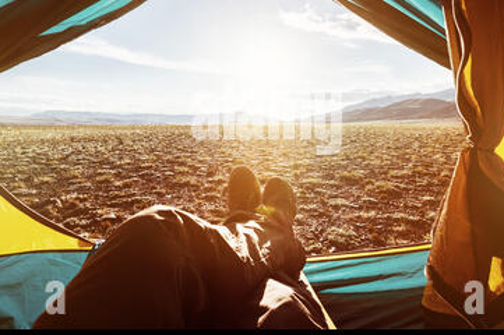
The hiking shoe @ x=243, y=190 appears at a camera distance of 1562 millimeters.
